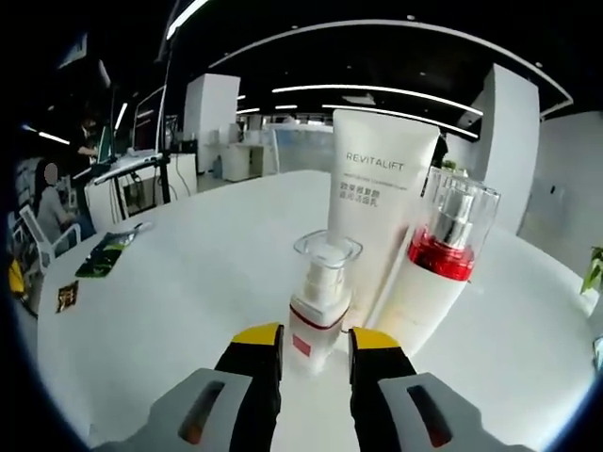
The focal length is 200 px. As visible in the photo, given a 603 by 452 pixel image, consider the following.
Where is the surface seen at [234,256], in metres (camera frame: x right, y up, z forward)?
(-0.117, -0.029, 0.274)

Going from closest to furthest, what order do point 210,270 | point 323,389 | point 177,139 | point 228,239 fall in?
point 323,389 < point 210,270 < point 228,239 < point 177,139

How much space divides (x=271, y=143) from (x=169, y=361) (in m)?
1.143

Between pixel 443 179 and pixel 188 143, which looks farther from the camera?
pixel 188 143

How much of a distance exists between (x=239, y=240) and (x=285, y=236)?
0.256 feet

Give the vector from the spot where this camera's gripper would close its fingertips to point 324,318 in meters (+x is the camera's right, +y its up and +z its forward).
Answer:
(-0.006, 0.015, -0.035)

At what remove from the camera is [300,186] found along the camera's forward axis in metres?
0.647

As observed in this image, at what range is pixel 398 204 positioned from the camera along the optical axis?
0.096 meters

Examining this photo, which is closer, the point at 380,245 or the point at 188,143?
the point at 380,245

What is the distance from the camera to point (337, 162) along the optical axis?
0.105 metres

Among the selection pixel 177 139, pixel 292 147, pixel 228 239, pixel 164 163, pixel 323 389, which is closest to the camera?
pixel 323 389

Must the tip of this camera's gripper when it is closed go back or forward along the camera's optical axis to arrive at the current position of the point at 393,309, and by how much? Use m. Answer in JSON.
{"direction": "back", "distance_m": 0.023}

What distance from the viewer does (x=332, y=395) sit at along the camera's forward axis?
122 mm

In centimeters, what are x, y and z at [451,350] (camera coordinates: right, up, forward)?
(15.0, -12.5, 15.2)

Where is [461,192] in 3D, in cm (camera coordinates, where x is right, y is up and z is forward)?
(6.9, 2.1, 7.4)

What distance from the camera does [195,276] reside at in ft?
0.738

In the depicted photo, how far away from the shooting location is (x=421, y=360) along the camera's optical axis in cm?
14.8

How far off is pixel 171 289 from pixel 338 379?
21.3cm

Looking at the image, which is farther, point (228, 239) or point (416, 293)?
point (228, 239)

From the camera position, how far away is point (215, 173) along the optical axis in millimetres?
3690

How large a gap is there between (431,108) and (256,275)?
20.423 feet

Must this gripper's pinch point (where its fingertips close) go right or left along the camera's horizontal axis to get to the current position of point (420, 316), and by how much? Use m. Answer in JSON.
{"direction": "right", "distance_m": 0.047}

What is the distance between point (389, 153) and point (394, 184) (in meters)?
0.016

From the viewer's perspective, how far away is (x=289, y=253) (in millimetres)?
298

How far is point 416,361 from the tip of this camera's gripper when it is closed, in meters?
0.113

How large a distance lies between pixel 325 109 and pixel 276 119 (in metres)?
1.455

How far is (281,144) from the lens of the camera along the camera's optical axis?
1035 millimetres
